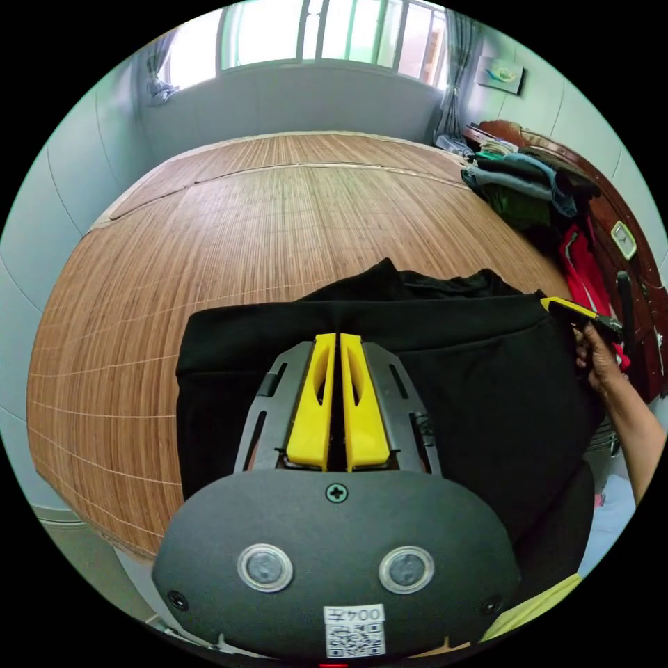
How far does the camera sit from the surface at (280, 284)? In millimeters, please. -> Estimated at 236 mm.
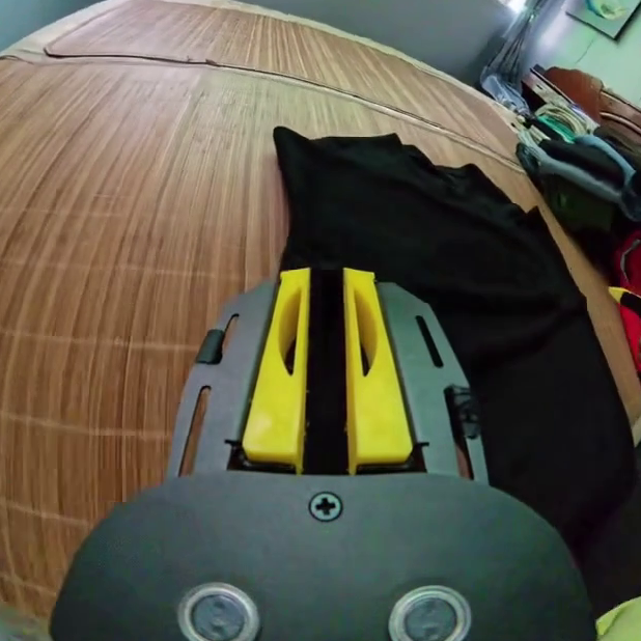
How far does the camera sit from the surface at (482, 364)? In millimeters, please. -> Estimated at 312 mm.
